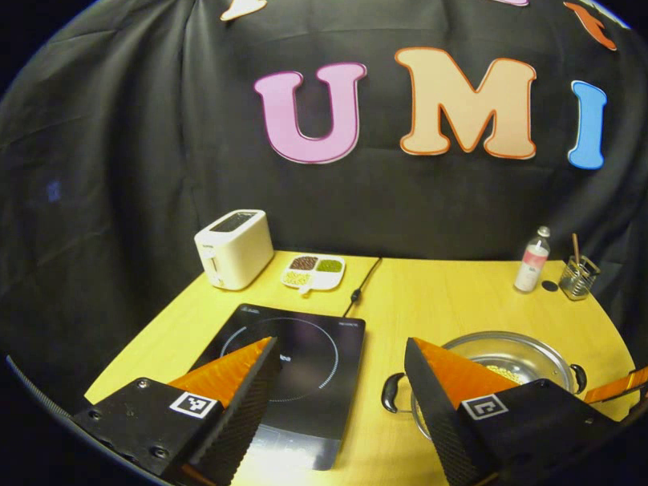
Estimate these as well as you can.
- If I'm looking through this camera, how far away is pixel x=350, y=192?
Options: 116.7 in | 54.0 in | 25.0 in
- 25.0 in
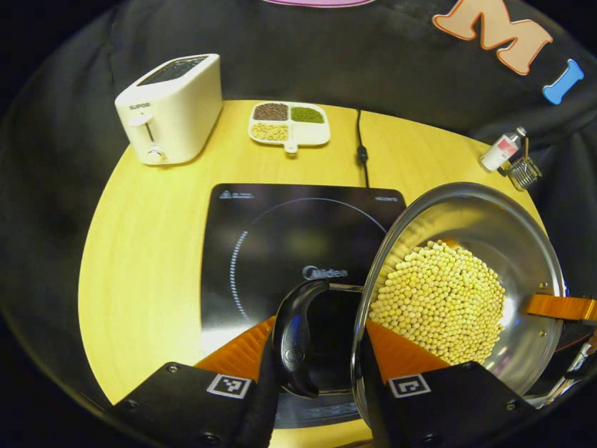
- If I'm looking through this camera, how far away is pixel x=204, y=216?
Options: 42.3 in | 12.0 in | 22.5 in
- 12.0 in
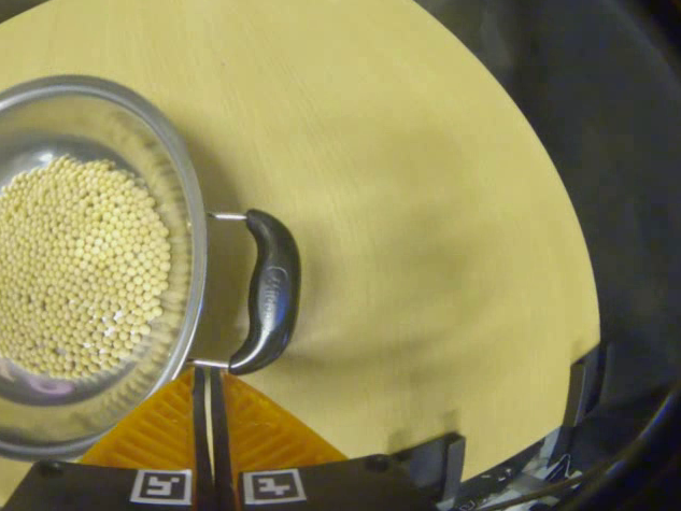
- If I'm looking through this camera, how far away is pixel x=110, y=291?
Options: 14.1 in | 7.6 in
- 7.6 in
